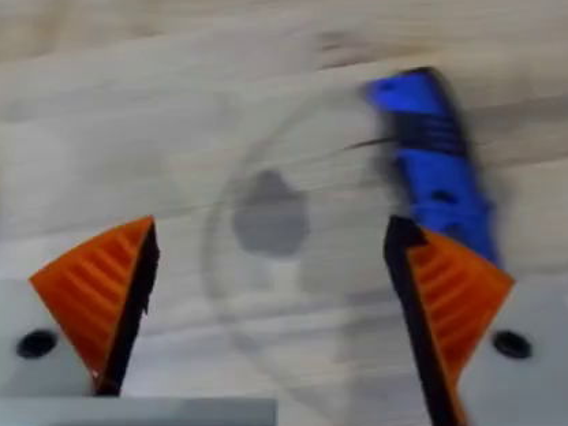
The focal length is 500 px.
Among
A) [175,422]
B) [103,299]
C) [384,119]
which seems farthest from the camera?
[384,119]

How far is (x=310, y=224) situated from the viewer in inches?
14.94

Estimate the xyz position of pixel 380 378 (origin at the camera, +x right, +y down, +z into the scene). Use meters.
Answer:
(0.074, 0.128, 0.389)

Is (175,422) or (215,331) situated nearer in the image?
(175,422)

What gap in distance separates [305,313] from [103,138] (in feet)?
0.675

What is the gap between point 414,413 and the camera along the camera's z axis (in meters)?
0.392

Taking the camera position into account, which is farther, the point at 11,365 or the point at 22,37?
the point at 22,37

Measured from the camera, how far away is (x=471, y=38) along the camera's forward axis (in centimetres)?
36.3

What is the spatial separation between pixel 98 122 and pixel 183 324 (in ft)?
0.558

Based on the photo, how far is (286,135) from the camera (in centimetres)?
37.4

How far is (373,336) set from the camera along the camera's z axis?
0.386m

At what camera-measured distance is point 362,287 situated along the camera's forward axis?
1.256 feet

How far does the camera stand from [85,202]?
15.10 inches

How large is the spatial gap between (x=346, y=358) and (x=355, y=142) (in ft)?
0.543

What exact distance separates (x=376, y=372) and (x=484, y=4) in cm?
28.2

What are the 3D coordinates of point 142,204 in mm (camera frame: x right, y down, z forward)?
(-109, -7, 382)

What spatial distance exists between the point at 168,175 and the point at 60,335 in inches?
9.56

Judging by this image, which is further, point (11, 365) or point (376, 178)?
point (376, 178)

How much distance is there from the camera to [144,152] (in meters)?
0.379

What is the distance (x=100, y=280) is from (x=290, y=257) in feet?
0.736

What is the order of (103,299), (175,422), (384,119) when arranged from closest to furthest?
(175,422), (103,299), (384,119)

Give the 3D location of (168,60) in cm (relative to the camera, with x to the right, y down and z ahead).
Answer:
(-8.7, -11.5, 37.2)

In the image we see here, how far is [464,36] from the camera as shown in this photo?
36.3 cm
